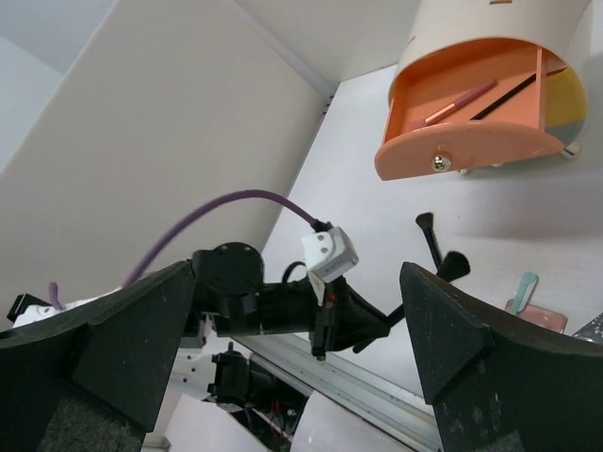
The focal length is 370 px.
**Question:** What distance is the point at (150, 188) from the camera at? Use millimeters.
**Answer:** About 834mm.

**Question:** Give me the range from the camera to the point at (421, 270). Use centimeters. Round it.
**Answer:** About 13cm.

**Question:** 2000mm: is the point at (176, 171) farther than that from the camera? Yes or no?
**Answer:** No.

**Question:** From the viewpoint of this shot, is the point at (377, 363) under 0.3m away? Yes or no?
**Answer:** No.

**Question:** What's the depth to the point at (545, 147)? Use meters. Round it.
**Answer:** About 0.36m.

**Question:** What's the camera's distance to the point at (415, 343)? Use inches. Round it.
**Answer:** About 5in.

